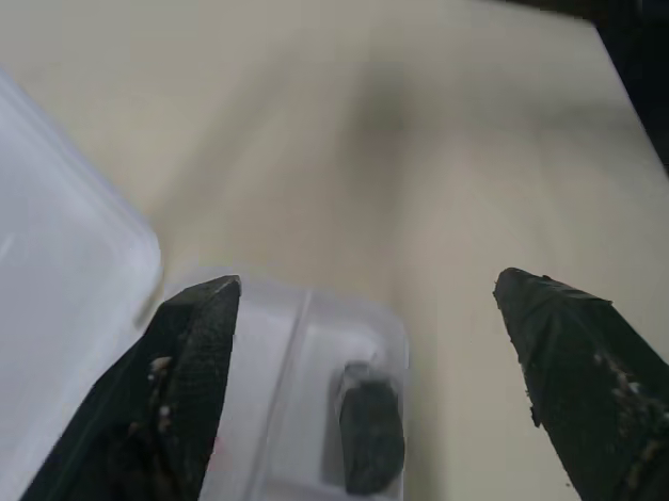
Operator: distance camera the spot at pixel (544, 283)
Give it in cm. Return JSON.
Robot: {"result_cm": 8.7}
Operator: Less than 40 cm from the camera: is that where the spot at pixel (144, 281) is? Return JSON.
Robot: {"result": true}
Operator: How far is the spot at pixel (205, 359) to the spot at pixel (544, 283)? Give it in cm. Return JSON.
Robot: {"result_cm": 7.0}
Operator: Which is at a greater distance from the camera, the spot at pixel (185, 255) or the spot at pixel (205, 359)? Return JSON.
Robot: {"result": "spot at pixel (185, 255)"}
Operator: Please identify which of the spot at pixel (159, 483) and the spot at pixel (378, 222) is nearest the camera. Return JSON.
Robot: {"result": "spot at pixel (159, 483)"}
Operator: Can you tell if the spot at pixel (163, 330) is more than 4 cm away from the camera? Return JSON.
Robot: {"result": true}
